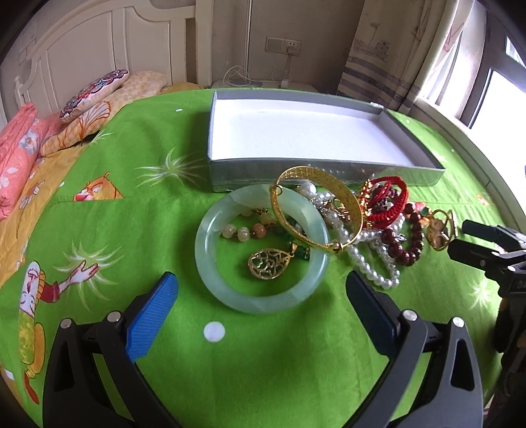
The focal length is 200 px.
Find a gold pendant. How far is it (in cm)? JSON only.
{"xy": [267, 263], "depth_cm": 12.3}
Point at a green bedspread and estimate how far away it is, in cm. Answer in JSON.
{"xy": [304, 366], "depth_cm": 8.7}
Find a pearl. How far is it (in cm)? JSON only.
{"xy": [307, 189], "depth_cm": 15.2}
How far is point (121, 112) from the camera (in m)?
0.265
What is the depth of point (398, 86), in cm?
47.6
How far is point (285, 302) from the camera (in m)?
0.096
